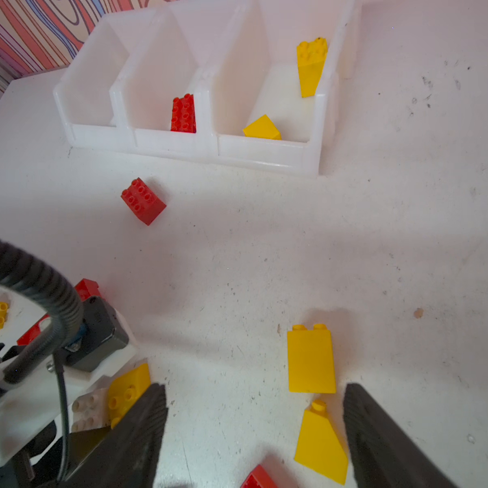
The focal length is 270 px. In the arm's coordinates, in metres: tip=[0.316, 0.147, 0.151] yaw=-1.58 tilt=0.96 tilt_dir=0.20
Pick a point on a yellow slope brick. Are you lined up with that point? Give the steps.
Yellow slope brick: at (318, 444)
Where the gripper would land if lowered vertically: (299, 394)
Gap right in the picture ≈ 0.009 m
Gap up in the picture ≈ -0.028 m
Picture right, in the arm's axes = (cos(yaw), sin(yaw)) = (cos(-1.58), sin(-1.58)) = (-0.009, -1.000)
Picture up, in the arm's axes = (-sin(yaw), cos(yaw)) = (1.000, -0.009)
Move = gap right * picture right + gap up * picture up = 0.009 * (-0.009, -1.000) + (-0.028) * (1.000, -0.009) = (-0.028, -0.009) m
Target = tip + move = (0.316, 0.147) + (-0.028, -0.009) = (0.288, 0.138) m
Distance to move = sqrt((-0.028)^2 + (-0.009)^2) = 0.029 m
Lined up (within 0.02 m)? 0.029 >= 0.02, so no
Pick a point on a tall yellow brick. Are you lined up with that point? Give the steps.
Tall yellow brick: at (310, 360)
Where the gripper would land if lowered vertically: (299, 394)
Gap right in the picture ≈ 0.009 m
Gap up in the picture ≈ 0.020 m
Picture right, in the arm's axes = (cos(yaw), sin(yaw)) = (cos(-1.58), sin(-1.58)) = (-0.009, -1.000)
Picture up, in the arm's axes = (-sin(yaw), cos(yaw)) = (1.000, -0.009)
Move = gap right * picture right + gap up * picture up = 0.009 * (-0.009, -1.000) + 0.020 * (1.000, -0.009) = (0.020, -0.009) m
Target = tip + move = (0.316, 0.147) + (0.020, -0.009) = (0.336, 0.138) m
Distance to move = sqrt(0.020^2 + (-0.009)^2) = 0.022 m
Lined up (within 0.02 m)? 0.022 >= 0.02, so no
